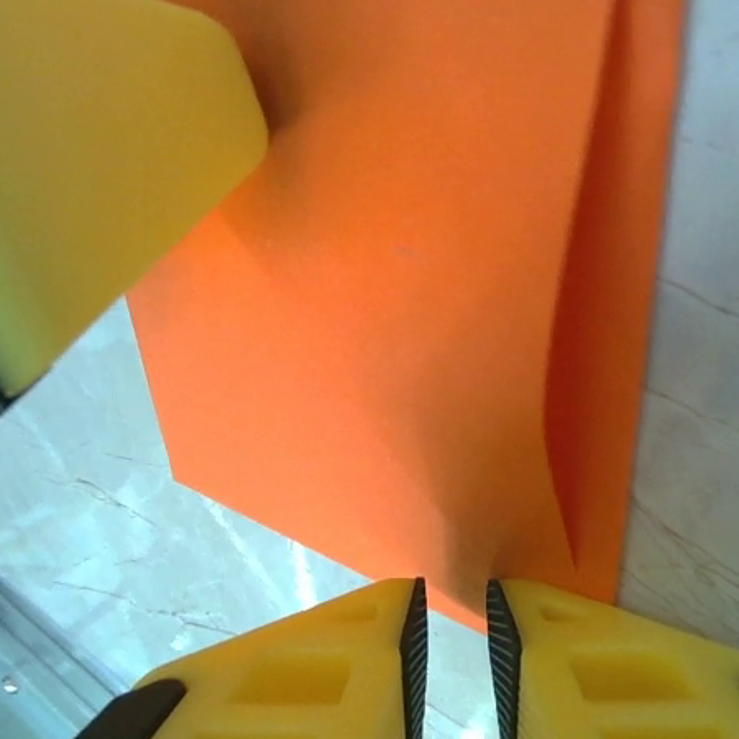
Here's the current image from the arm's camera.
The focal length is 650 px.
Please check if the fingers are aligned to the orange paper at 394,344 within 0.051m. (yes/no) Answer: Yes.
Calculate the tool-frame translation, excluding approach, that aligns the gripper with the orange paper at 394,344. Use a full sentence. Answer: To line the gripper up with the orange paper at 394,344 in its own frame, it should move 0.9cm left and 3.9cm up.
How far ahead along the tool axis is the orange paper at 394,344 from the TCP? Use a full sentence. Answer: The gripper's remaining advance to be level with the orange paper at 394,344 is 0.7cm.
